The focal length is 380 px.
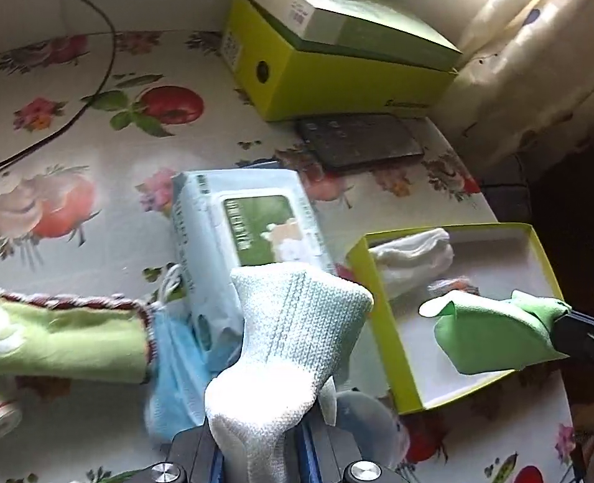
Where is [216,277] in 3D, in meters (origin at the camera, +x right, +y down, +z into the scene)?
(-0.049, 0.022, 0.228)

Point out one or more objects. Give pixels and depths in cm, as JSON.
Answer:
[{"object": "grey lid", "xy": [362, 419], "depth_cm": 21.3}, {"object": "green rolled cloth", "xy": [63, 338], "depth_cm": 19.1}, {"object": "yellow-rimmed open box", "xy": [536, 251], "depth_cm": 43.2}, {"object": "blue face mask", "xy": [175, 382], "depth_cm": 21.8}]

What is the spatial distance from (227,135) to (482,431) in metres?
0.388

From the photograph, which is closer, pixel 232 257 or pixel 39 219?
pixel 232 257

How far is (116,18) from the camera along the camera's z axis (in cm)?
38.3

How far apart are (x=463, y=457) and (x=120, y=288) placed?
330 mm

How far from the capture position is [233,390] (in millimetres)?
88

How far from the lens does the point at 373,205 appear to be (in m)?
0.397

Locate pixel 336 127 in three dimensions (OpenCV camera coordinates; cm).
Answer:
(4.7, -13.3, 43.1)

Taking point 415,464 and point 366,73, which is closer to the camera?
point 415,464

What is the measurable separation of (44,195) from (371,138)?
35.4 centimetres

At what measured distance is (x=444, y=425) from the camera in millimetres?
296

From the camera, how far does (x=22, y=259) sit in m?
0.239

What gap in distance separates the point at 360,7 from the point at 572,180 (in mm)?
849

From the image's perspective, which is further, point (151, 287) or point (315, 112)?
point (315, 112)

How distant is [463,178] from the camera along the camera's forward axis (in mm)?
497

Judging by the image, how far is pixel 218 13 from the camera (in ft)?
1.442

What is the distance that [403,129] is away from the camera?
1.579 ft
